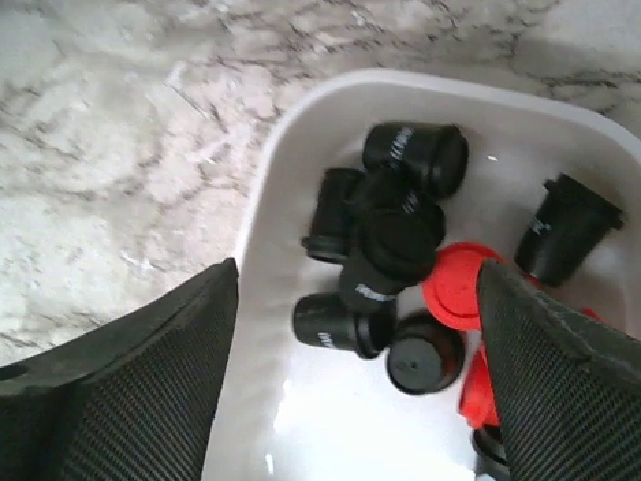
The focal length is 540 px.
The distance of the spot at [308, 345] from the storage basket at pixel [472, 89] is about 13.8 centimeters.
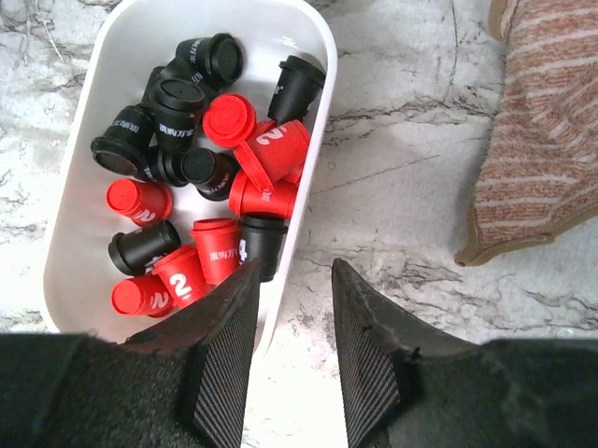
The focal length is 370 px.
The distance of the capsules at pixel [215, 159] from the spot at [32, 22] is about 25.3 centimeters.
